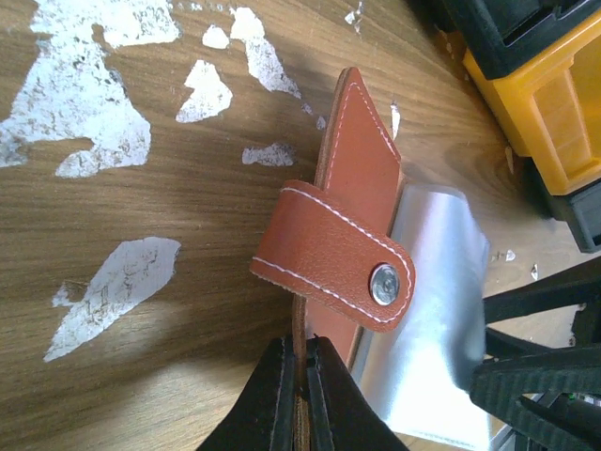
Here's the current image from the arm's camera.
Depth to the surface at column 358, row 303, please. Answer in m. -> Around 0.081 meters
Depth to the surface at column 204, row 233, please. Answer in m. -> Around 0.102 meters
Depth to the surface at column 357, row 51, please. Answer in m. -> Around 0.136 meters
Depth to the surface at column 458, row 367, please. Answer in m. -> Around 0.145 meters
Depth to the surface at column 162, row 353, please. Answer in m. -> Around 0.097 meters
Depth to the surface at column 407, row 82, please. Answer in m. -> Around 0.159 meters
